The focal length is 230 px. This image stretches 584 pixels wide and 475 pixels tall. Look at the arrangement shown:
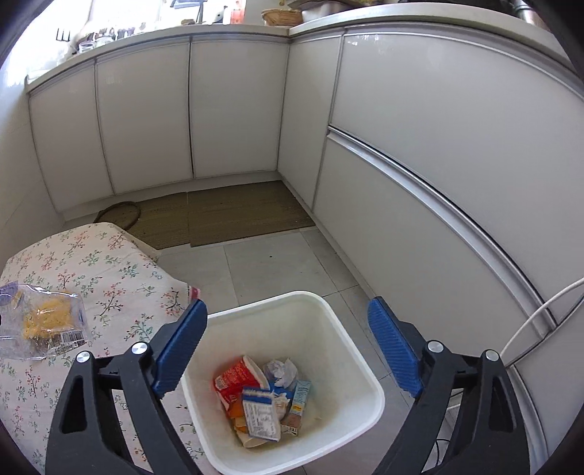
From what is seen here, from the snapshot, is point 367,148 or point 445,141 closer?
point 445,141

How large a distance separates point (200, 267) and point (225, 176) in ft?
1.660

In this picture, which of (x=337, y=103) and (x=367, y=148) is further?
(x=337, y=103)

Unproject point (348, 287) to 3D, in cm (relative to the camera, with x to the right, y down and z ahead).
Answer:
(19.0, 14.3, 67.8)

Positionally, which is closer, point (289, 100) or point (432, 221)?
point (432, 221)

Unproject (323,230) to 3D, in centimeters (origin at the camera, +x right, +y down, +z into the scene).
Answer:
(13.4, -4.4, 83.0)

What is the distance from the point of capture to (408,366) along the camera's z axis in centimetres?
6.4

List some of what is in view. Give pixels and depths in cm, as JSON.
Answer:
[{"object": "red carton", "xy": [234, 382], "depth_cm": 35.2}, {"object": "blue-and-white box", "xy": [261, 417], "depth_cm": 30.5}, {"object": "tiled floor", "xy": [274, 263], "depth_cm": 72.5}, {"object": "woven mat", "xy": [237, 216], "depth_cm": 88.9}, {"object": "white bin", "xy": [365, 369], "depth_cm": 24.1}]

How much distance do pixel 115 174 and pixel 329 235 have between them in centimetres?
94.4

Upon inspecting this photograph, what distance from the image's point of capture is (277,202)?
0.992m

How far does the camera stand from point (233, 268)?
27.19 inches

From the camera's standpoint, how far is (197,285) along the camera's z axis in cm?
62.3

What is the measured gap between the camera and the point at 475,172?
0.814 ft

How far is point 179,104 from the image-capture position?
682 millimetres

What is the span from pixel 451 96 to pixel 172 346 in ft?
1.496

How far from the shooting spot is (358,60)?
40.0 cm

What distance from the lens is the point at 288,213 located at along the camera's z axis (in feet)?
3.072

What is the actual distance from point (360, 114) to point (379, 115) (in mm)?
71
